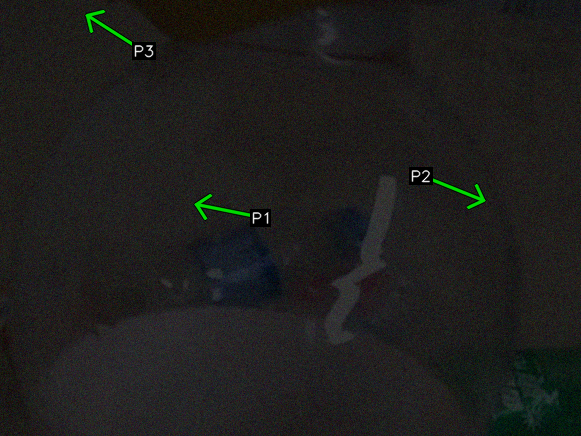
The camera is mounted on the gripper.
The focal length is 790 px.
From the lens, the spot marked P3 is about 657 mm away.
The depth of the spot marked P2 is 87 mm.
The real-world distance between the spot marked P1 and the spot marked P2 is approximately 32 mm.
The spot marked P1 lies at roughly 76 mm from the camera.
